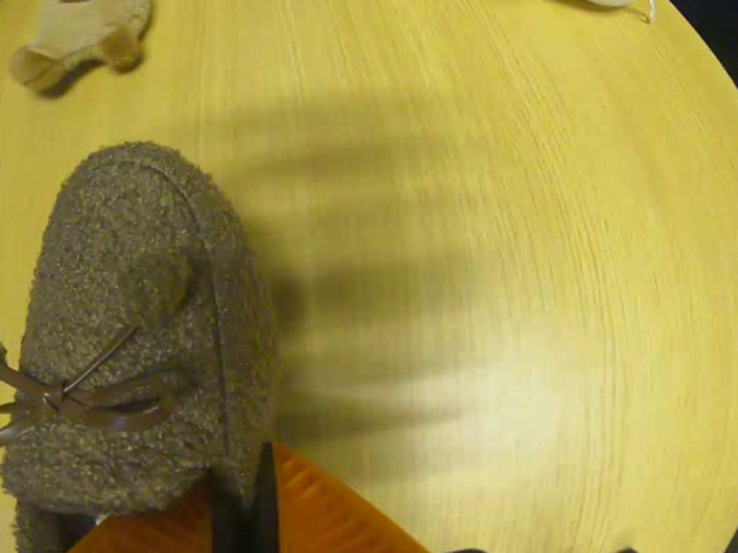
can see the tan plush toy: 1
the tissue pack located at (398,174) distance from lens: not in this picture
distance camera to the round wooden table located at (535,208): 25 cm
pixel (514,337) depth: 24 cm
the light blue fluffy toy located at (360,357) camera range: not in the image
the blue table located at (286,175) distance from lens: blue table not found
